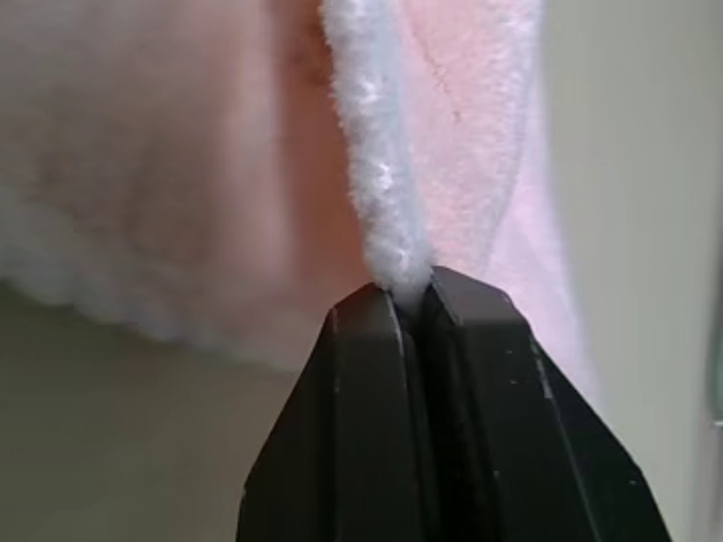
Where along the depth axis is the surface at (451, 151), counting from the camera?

0.115m

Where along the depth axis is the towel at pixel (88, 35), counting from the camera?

0.076m

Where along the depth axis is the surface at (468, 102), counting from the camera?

0.118m

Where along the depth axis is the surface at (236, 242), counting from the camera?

0.094m

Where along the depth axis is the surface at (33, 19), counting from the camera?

0.074m

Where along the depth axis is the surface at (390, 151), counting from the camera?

0.088m

